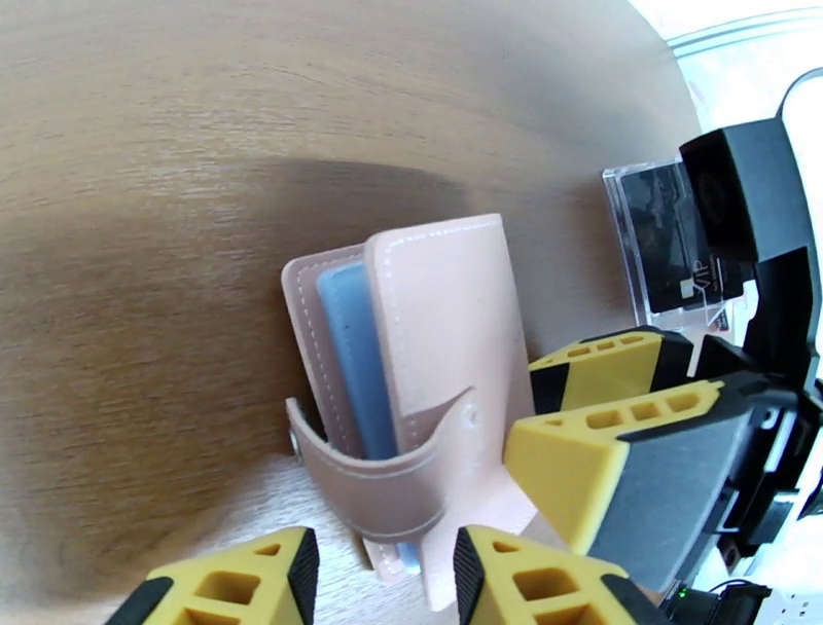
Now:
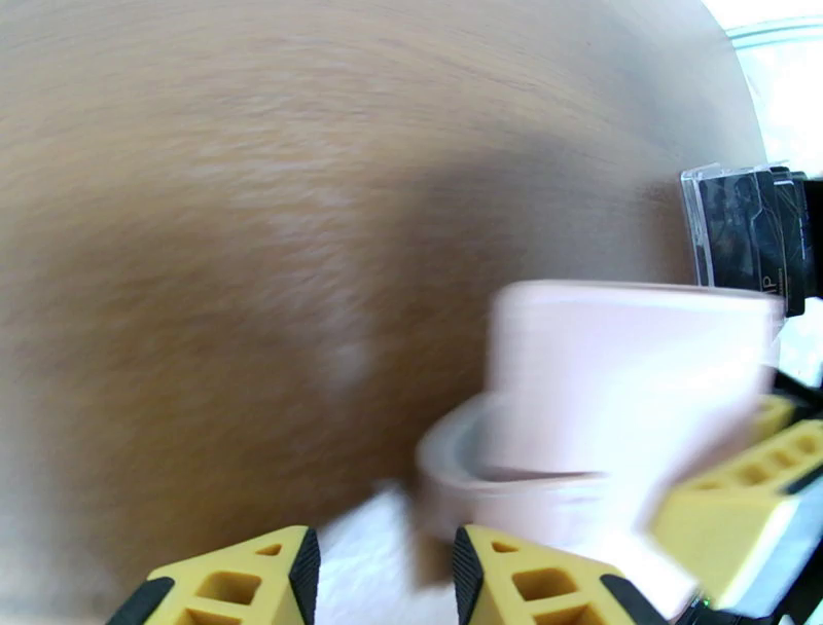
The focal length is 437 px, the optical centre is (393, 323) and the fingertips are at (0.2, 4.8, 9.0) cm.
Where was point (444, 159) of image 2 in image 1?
[361, 160]
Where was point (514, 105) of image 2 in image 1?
[425, 114]
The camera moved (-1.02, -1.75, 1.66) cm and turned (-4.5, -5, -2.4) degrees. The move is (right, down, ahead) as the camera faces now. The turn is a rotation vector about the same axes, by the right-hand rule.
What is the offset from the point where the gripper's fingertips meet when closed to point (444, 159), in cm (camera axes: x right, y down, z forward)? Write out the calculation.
Match in image 1: (361, 160)
Lens distortion: small
With the camera's turn undone = (361, 160) rotated by (4.5, 5, 2.4) degrees = (407, 120)
Shift in y = 120 − 159 = -39 px
Pixels from centre = 120 − 323 = -203 px
Depth = (focal length × move down − pixels from centre × move ahead) ÷ shift = (437 × (-1.75) − (-203) × 1.66) ÷ (-39) = (-764.75 − (-336.98)) ÷ (-39) = -427.77 ÷ (-39) = 11.0 cm
Right of the camera ≈ 1.4 cm
Down from the camera ≈ -4.4 cm
From the fingertips = (right, down, depth) − fingertips = (1.4, -4.4, 11.0) − (0.2, 4.8, 9.0) = (1.2, -9.2, 2.0) cm
Between the fingers? no
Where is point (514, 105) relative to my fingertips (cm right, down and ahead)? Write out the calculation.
Match in image 1: (425, 114)
Lens distortion: too large to triangulate
Depth by eye ≈ 11.6 cm
Right of the camera ≈ 3.7 cm
Down from the camera ≈ -6.7 cm
From the fingertips = (right, down, depth) − fingertips = (3.7, -6.7, 11.6) − (0.2, 4.8, 9.0) = (3.5, -11.5, 2.6) cm
Between the fingers? no
